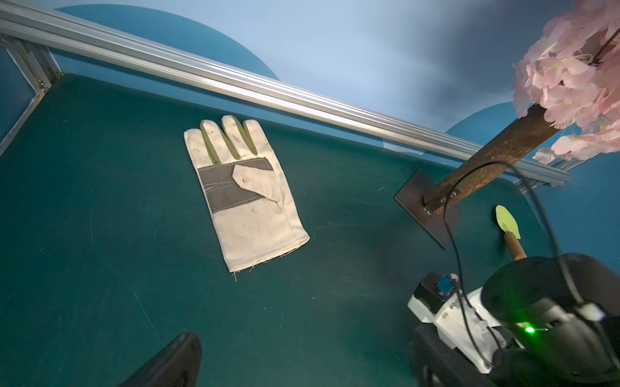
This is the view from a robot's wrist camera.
**How far is it, along the gripper's heading, from the fingertips to the glove at pixel (259, 229)? Use a full sentence.**
The approach depth from the fingertips to the glove at pixel (259, 229) is about 207 mm.

**What lateral offset do the fingertips have to make up to be aligned with the glove at pixel (259, 229)? Use a full sentence.**
The lateral offset of the glove at pixel (259, 229) from the gripper fingertips is 69 mm left.

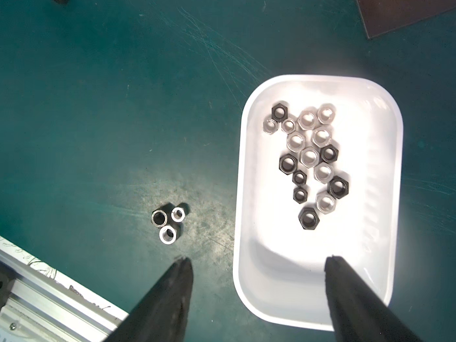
**How far is it, along the gripper's heading, from the fingertips to the grey hex nut at pixel (287, 159)? Use a full sentence.**
The approach depth from the fingertips to the grey hex nut at pixel (287, 159) is about 195 mm.

**What lateral offset do the fingertips have to make up to be aligned with the grey hex nut at pixel (287, 159)? Use a full sentence.**
The lateral offset of the grey hex nut at pixel (287, 159) from the gripper fingertips is 44 mm right.

